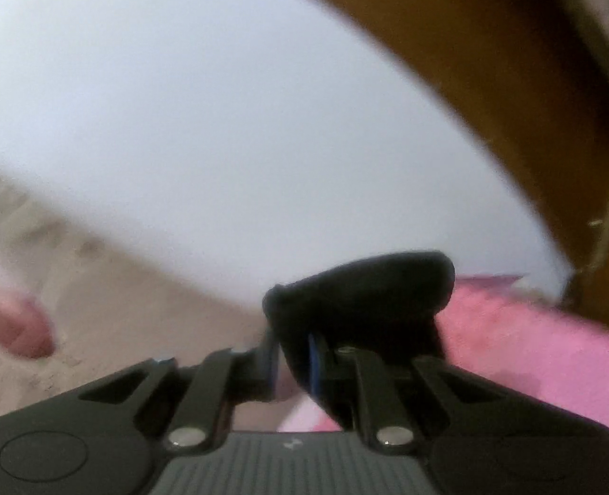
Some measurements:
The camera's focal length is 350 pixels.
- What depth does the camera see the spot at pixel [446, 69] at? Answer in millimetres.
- Looks like 424 millimetres.
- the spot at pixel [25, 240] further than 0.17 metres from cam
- Yes
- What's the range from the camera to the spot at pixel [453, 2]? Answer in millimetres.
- The camera is 411 millimetres from the spot at pixel [453, 2].
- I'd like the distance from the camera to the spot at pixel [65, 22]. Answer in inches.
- Depth: 12.1 inches.
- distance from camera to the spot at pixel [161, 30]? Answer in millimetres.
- The spot at pixel [161, 30] sits about 342 millimetres away.
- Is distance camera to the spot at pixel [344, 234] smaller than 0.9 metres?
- Yes
